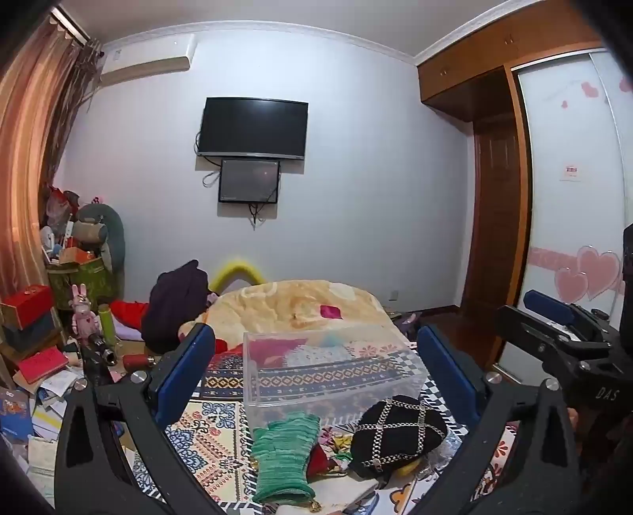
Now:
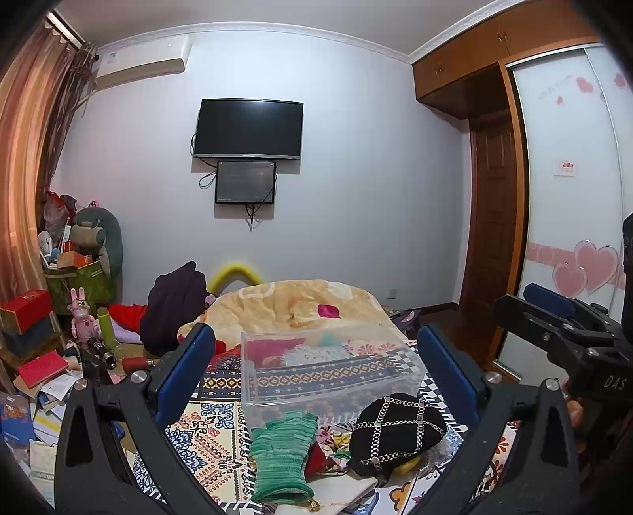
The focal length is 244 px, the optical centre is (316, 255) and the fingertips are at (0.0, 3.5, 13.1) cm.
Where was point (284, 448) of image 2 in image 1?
[286, 448]
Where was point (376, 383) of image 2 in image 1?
[378, 385]
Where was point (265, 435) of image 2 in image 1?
[267, 436]
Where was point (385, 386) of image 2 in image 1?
[386, 388]
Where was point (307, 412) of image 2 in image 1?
[309, 413]
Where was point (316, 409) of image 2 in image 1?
[318, 410]
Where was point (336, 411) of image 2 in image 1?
[338, 412]
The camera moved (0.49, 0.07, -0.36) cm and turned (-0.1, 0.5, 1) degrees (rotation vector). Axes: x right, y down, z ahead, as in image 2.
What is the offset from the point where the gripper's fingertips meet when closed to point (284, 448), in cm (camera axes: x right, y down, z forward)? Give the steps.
Same point in image 1: (286, 448)
Lens distortion: too large to triangulate
Depth ≈ 18.0 cm
Right of the camera ≈ -3.2 cm
Down from the camera ≈ 18.6 cm
Offset = (right, down, depth) − fingertips = (-3.2, 18.6, 18.0) − (0.0, 3.5, 13.1) = (-3.2, 15.1, 4.9) cm
Between the fingers? no
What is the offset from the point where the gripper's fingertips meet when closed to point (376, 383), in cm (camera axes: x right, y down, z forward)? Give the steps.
Same point in image 1: (378, 385)
Lens distortion: too large to triangulate
Depth ≈ 27.0 cm
Right of the camera ≈ 7.5 cm
Down from the camera ≈ 16.0 cm
Offset = (right, down, depth) − fingertips = (7.5, 16.0, 27.0) − (0.0, 3.5, 13.1) = (7.5, 12.5, 13.9) cm
Between the fingers? no
